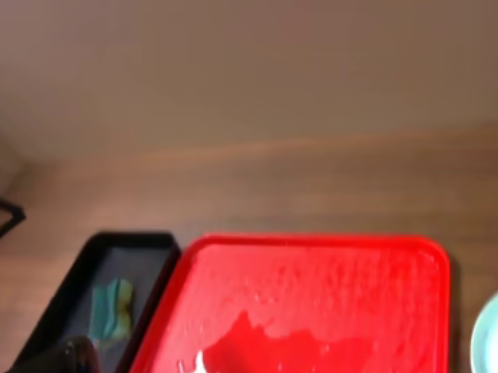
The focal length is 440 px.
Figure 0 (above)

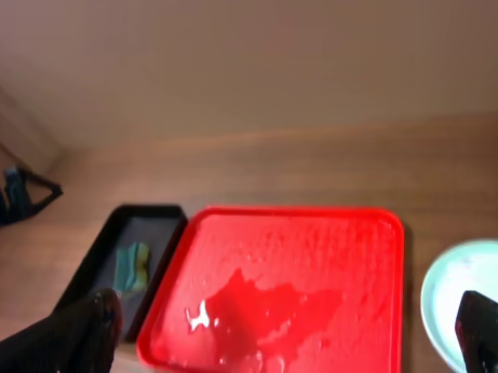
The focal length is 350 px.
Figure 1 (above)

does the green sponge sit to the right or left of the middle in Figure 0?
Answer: Left.
